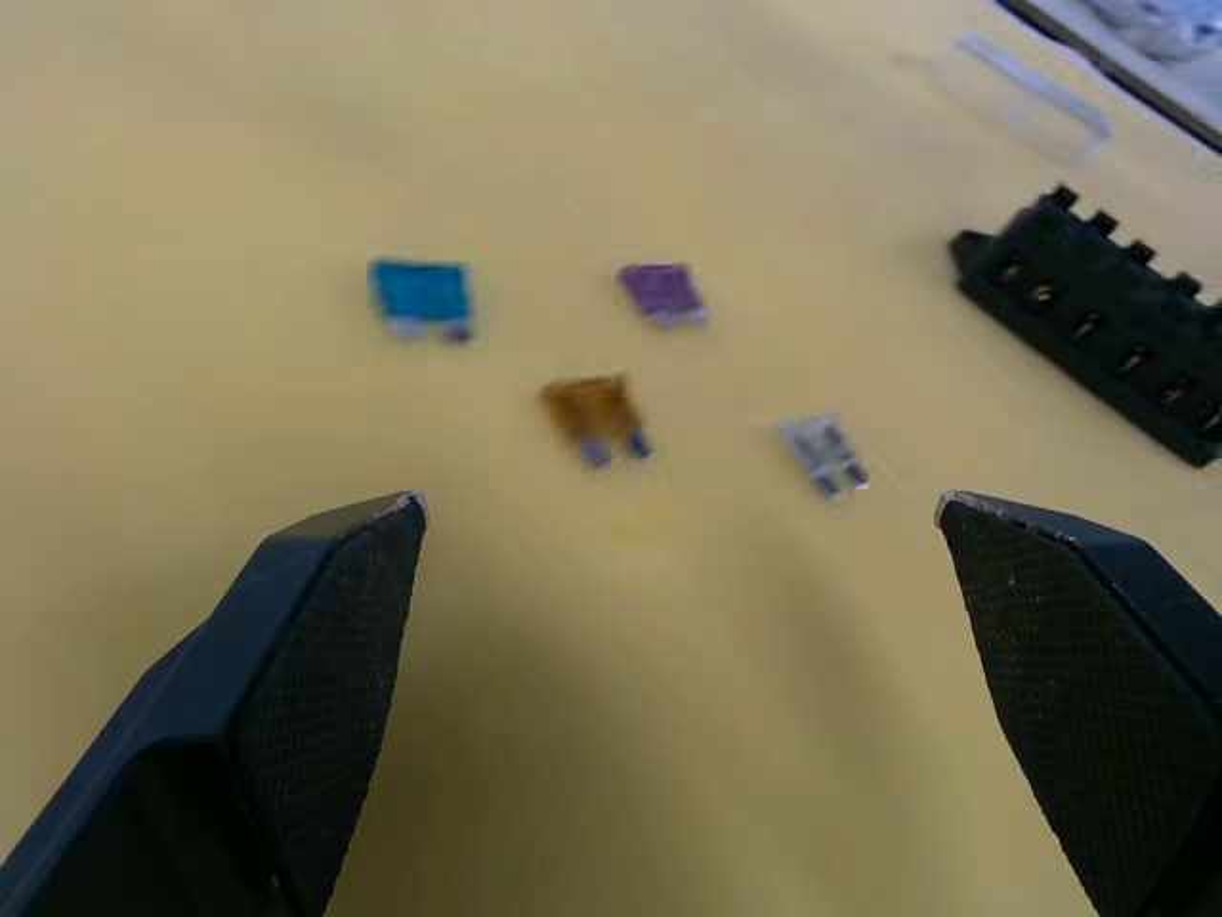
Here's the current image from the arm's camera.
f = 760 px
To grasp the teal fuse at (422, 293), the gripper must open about 0.020 meters.
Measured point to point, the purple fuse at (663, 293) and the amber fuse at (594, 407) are 0.050 meters apart.
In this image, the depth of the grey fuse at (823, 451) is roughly 0.172 meters.
